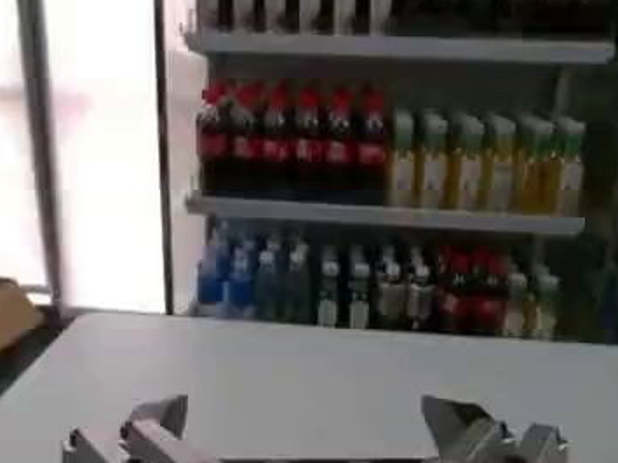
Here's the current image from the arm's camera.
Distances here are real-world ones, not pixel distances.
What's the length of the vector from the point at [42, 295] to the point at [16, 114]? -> ~2.2 feet.
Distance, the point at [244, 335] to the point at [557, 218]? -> ~3.1 feet.
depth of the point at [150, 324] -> ~1.9 feet.
